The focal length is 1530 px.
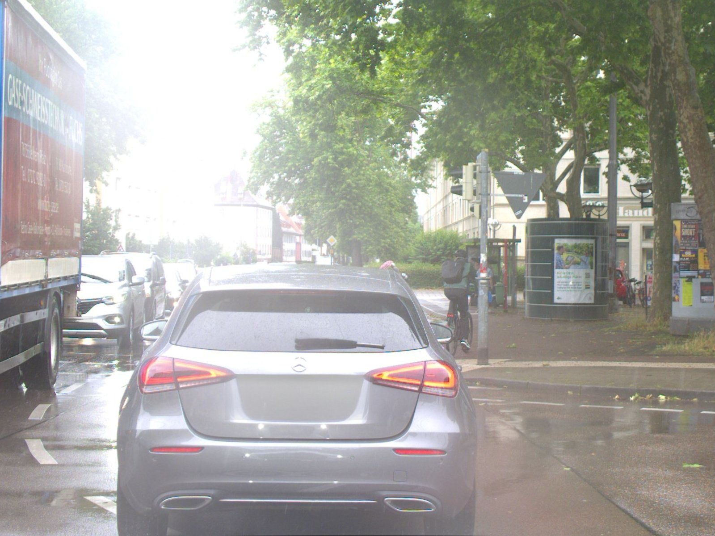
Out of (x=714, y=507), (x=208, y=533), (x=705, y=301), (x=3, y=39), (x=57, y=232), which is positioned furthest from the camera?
(x=705, y=301)

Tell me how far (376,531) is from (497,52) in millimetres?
36823

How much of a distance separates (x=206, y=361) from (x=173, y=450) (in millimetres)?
424

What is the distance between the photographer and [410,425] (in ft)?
22.7

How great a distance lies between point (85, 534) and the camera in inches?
269

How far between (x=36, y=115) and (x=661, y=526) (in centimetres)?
727

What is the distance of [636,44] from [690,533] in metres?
32.5

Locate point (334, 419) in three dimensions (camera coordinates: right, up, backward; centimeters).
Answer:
(-11, -70, -712)

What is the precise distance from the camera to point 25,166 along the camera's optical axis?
536 inches

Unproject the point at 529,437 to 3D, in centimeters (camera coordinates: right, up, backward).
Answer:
(78, -77, -697)

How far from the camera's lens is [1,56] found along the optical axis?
516 inches

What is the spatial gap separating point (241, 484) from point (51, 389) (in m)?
0.95

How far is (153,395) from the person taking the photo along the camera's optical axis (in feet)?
22.8

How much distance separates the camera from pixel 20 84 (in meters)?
13.3

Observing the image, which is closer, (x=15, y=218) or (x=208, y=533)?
(x=208, y=533)

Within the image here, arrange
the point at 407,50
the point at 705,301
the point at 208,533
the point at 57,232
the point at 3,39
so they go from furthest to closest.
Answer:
the point at 407,50 → the point at 705,301 → the point at 57,232 → the point at 3,39 → the point at 208,533

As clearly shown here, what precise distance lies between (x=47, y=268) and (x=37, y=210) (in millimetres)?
1054

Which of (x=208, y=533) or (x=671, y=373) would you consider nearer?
(x=208, y=533)

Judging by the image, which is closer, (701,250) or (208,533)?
(208,533)

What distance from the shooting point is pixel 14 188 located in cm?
1314

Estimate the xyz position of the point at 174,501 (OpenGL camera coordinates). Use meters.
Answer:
(-0.82, -1.04, -6.86)

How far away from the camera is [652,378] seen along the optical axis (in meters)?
20.9

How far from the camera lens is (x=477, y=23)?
140ft
